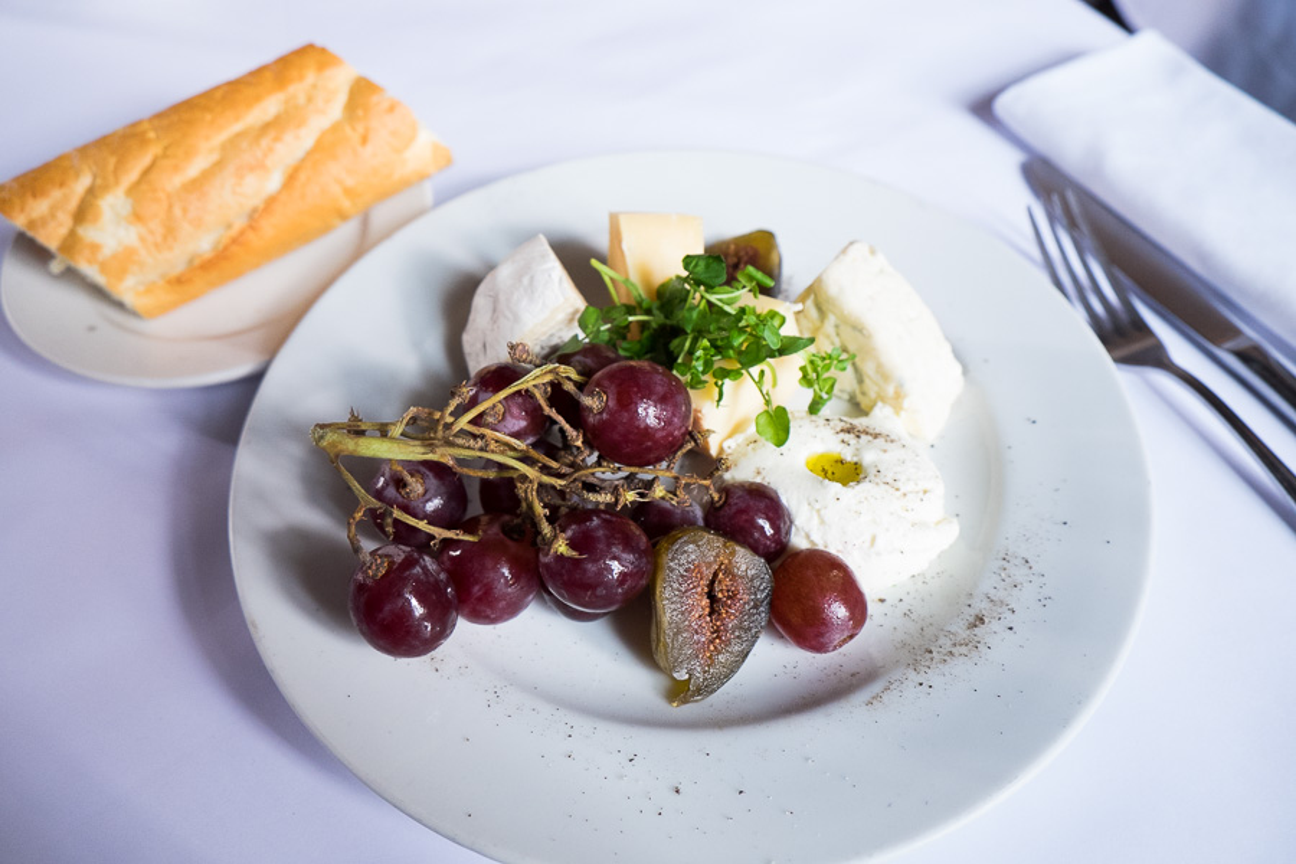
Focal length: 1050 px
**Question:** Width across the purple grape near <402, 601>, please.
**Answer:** around 2.7 cm

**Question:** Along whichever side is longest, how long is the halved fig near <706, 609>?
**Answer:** around 4.2 cm

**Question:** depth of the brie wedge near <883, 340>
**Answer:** around 31.6 cm

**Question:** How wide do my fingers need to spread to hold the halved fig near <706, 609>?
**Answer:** around 2.8 cm

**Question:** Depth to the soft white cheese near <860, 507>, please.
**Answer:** around 28.6 cm

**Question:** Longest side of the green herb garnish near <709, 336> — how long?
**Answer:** around 7.6 cm

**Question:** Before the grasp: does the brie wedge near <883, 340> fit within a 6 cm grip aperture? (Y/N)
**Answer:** Y

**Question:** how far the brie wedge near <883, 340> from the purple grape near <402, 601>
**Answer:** around 16.1 cm

